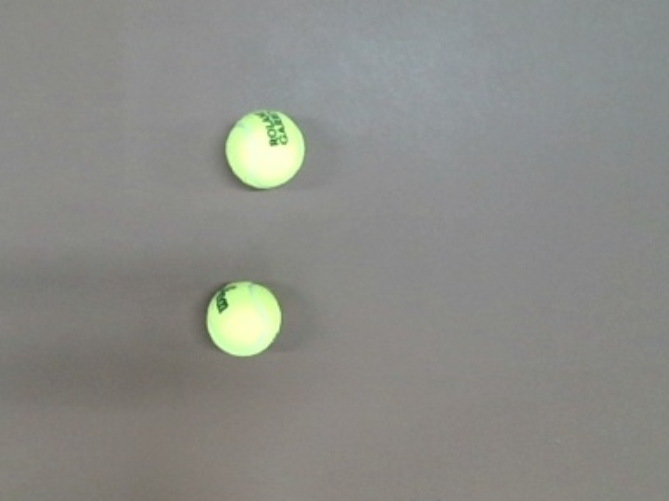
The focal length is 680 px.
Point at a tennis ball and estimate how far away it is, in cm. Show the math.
Pixel: (266, 140)
Edges: (248, 114), (282, 183)
Apparent span = √((282 - 248)² + (183 - 114)²) = 77 px
Real span ≈ 6.5 cm
Depth = focal length × real span / apparent span = 680 × 6.5 / 77 = 57.4 cm
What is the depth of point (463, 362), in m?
0.659
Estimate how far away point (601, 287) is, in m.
0.644
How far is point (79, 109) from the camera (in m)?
0.620
